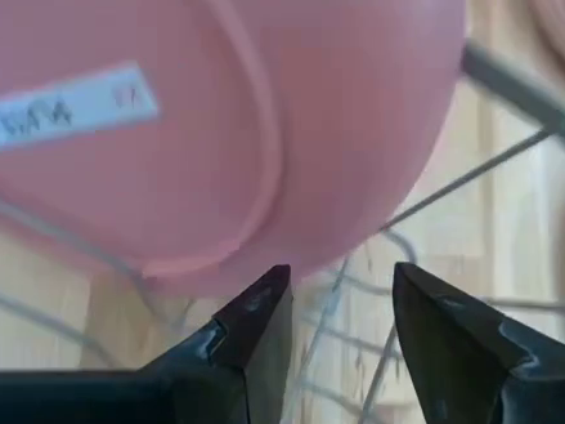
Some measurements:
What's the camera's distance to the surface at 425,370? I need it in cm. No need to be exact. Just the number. 8
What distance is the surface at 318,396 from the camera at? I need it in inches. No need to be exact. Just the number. 8
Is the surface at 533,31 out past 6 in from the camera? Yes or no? Yes.
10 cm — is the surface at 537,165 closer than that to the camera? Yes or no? No.
